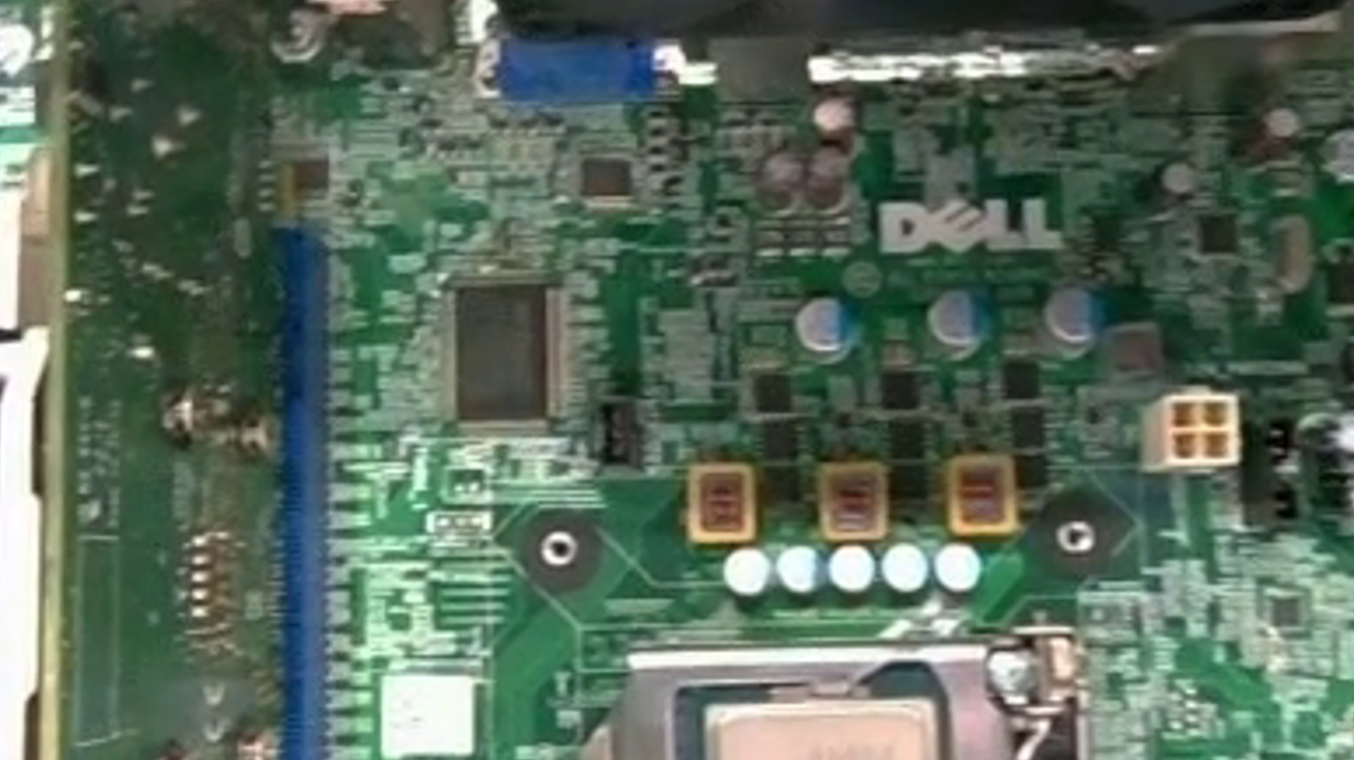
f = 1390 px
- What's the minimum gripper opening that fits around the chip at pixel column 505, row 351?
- Around 16 mm.
